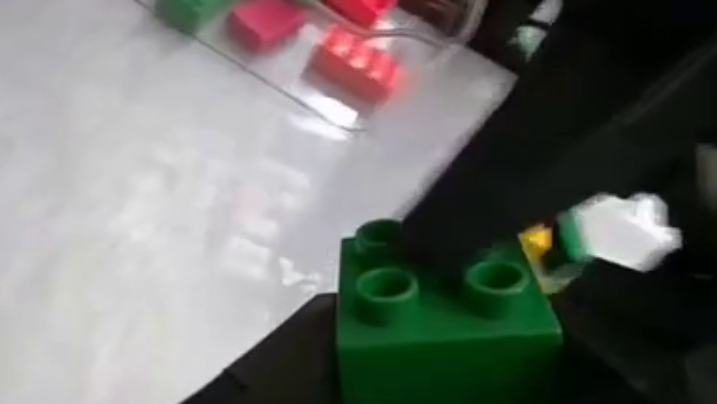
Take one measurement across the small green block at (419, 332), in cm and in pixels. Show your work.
Physical size: about 3.3 cm
Opposite edges: (336, 330), (564, 338)
Size in the image = sqrt((564 - 336)^2 + (338 - 330)^2) = 228 px
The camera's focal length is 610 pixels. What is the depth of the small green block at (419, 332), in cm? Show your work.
Distance from the camera = focal length * physical size / size in the image = 610 * 3.3 / 228 = 8.8 cm
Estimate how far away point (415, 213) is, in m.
0.094
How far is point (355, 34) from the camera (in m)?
0.465
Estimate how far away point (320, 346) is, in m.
0.086
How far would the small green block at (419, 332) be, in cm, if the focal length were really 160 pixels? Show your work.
Distance from the camera = focal length * physical size / size in the image = 160 * 3.3 / 228 = 2.3 cm
